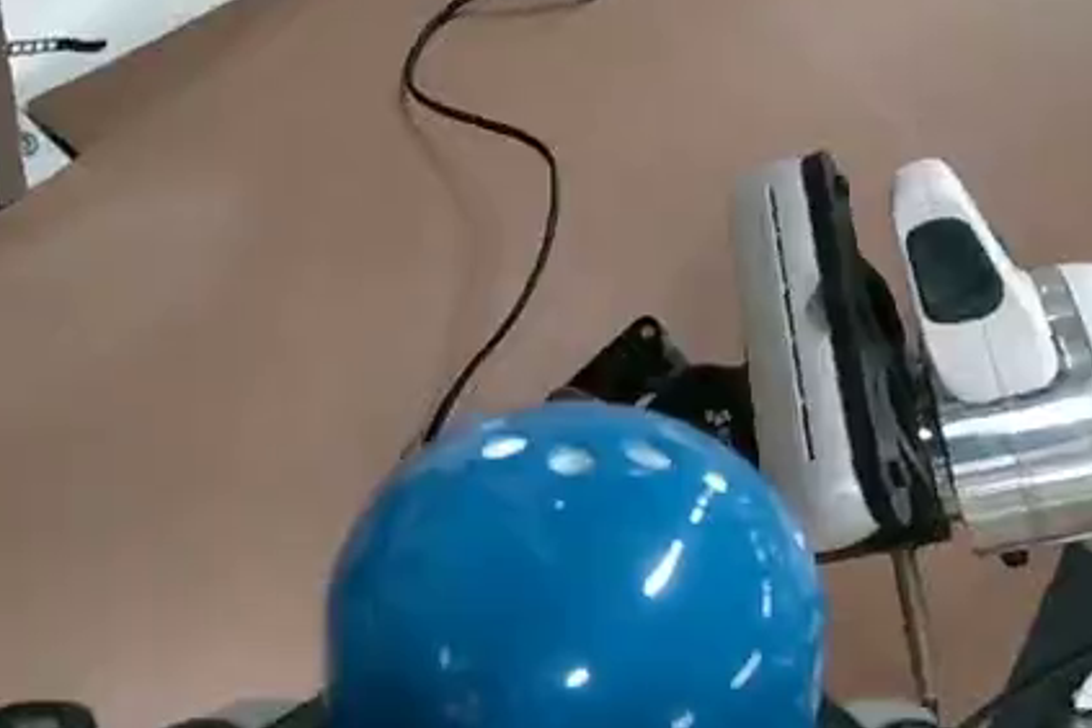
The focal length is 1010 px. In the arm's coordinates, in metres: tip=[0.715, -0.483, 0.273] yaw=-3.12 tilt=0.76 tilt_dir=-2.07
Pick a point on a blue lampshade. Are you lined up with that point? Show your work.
Blue lampshade: pixel (574, 620)
Going straight down, the gripper lands at: (600, 633)
Error right in the picture ≈ -0.024 m
Error up in the picture ≈ -0.010 m
Picture right, in the arm's axes = (cos(yaw), sin(yaw)) = (cos(-3.12), sin(-3.12)) = (-1.000, -0.022)
Picture up, in the arm's axes = (-sin(yaw), cos(yaw)) = (0.022, -1.000)
Move = error right × picture right + error up × picture up = -0.024 × (-1.000, -0.022) + (-0.010) × (0.022, -1.000) = (0.024, 0.011) m
Goal = tip + move = (0.715, -0.483) + (0.024, 0.011) = (0.739, -0.472) m
Length of the move = √(0.024² + 0.011²) = 0.026 m
Lined up (within 0.02 m)? 0.026 ≥ 0.02, so no
